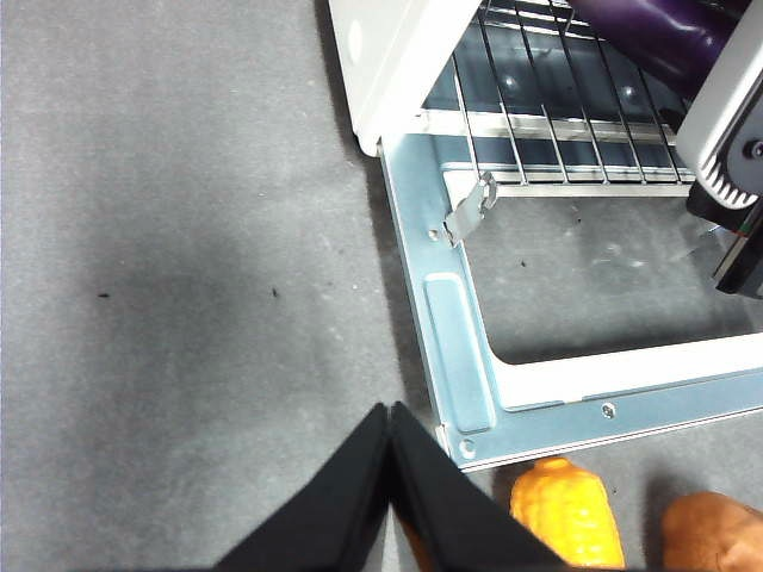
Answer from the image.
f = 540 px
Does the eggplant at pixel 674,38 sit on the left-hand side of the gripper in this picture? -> No
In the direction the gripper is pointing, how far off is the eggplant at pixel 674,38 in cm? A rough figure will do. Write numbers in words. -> Fourteen centimetres
